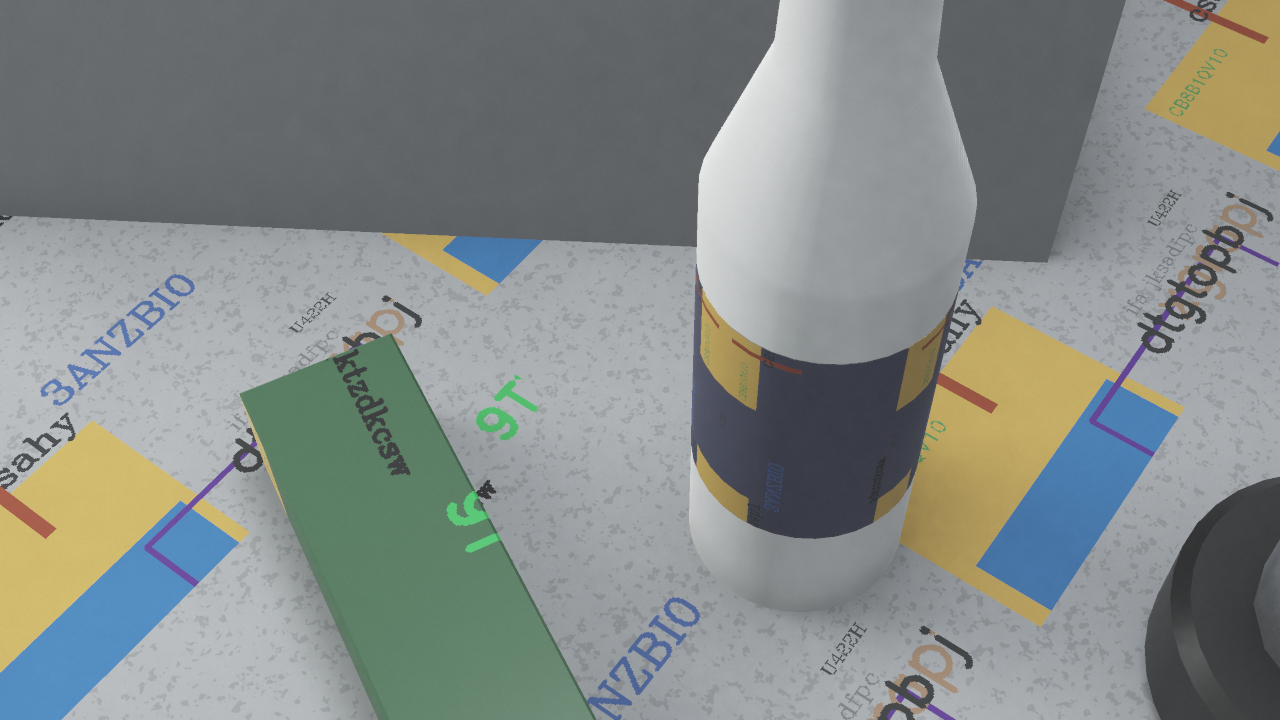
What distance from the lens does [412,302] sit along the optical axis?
0.51 meters

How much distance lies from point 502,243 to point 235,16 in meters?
0.11

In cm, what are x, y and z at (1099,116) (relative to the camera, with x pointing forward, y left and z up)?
(55.8, -15.6, 8.3)

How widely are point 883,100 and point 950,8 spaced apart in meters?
0.14

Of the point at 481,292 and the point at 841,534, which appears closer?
the point at 841,534

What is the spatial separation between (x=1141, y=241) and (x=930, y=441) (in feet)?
0.35

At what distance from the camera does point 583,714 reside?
0.39 m

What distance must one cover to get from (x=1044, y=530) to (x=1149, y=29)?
0.21m

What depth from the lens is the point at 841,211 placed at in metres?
0.33

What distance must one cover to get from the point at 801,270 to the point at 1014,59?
0.495 feet

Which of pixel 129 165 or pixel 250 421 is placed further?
pixel 129 165

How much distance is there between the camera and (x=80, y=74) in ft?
1.58

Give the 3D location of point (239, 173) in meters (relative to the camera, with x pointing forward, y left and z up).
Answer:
(0.512, 0.125, 0.058)

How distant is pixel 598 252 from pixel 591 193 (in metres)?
0.02

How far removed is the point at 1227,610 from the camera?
0.41m

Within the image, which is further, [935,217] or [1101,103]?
[1101,103]

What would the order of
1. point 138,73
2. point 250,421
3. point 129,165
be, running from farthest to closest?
1. point 129,165
2. point 138,73
3. point 250,421

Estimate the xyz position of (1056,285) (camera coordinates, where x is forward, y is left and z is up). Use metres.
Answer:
(0.515, -0.130, 0.023)

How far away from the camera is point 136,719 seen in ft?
1.42

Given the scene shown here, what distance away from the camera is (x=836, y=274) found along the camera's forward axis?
1.097ft

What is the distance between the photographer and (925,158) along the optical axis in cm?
32.5

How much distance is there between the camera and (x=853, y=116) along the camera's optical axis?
1.032 ft

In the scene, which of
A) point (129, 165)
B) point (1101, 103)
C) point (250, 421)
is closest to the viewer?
point (250, 421)
